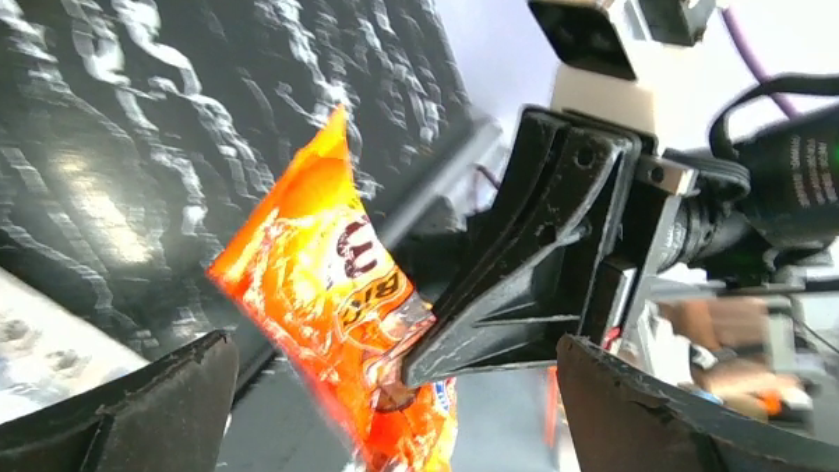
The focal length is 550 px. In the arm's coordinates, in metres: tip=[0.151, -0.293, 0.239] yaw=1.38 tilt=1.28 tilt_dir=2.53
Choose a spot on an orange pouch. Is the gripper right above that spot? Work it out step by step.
Orange pouch: at (307, 267)
Spot straight below the gripper: (306, 350)
Error right in the image ≈ -0.012 m
Error up in the image ≈ 0.022 m
Image right, in the arm's axes = (cos(yaw), sin(yaw)) = (cos(1.38), sin(1.38)) = (0.190, 0.982)
Image up, in the arm's axes = (-sin(yaw), cos(yaw)) = (-0.982, 0.190)
Move = error right × image right + error up × image up = -0.012 × (0.190, 0.982) + 0.022 × (-0.982, 0.190) = (-0.024, -0.008) m
Target = tip + move = (0.151, -0.293) + (-0.024, -0.008) = (0.127, -0.301) m
Distance to move = √((-0.024)² + (-0.008)²) = 0.025 m
Lined up (within 0.02 m)? 0.025 ≥ 0.02, so no
